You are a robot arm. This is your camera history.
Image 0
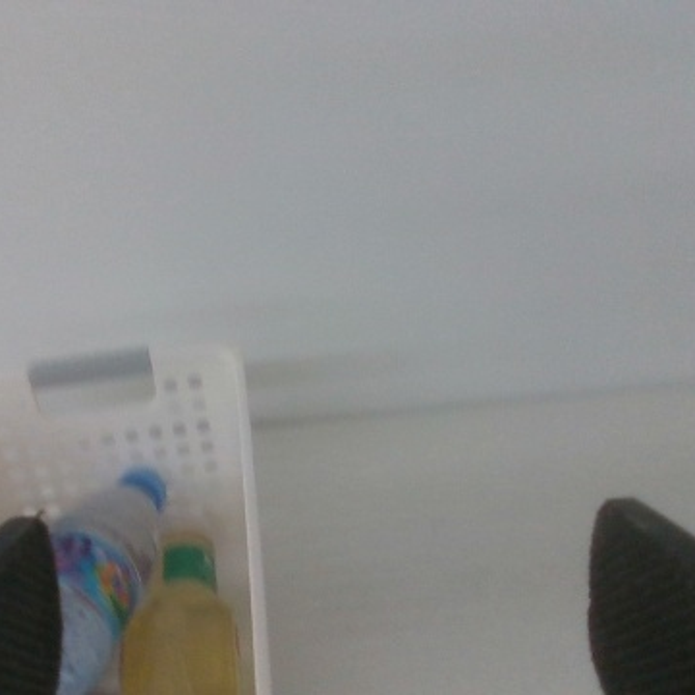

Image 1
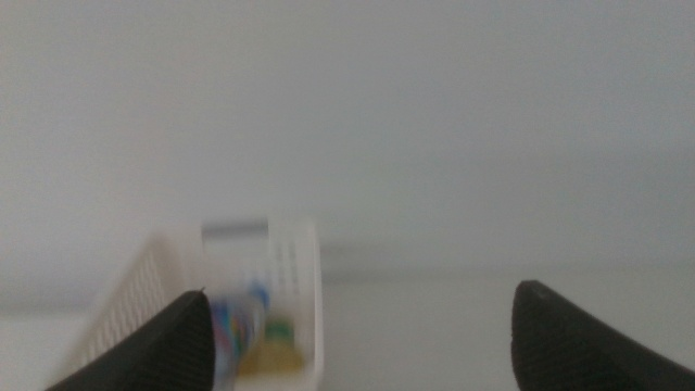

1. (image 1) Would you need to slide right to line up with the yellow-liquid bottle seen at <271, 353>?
Nope
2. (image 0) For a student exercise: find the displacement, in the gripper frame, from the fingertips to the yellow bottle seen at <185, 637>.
6.0 centimetres to the left, 22.6 centimetres down, 26.5 centimetres forward
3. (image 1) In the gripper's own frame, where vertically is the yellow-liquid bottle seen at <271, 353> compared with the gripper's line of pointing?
24.7 centimetres down
